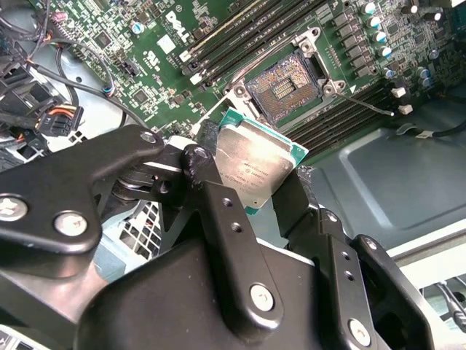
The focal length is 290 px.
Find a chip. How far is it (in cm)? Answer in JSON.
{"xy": [285, 87], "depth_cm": 27.6}
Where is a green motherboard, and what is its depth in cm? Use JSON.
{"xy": [186, 60], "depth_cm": 26.2}
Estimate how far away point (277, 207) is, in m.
0.148
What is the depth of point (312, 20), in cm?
24.7
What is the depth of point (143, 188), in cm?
11.1
